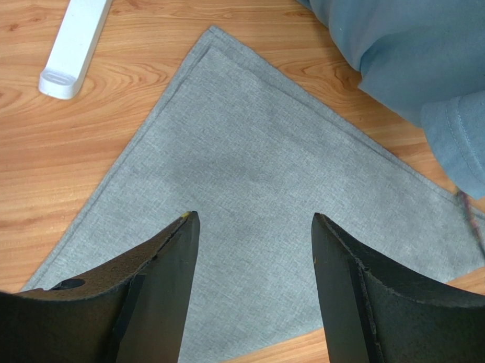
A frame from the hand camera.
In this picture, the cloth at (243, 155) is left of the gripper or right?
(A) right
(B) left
B
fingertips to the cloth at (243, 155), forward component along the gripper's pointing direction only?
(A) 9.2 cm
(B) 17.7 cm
B
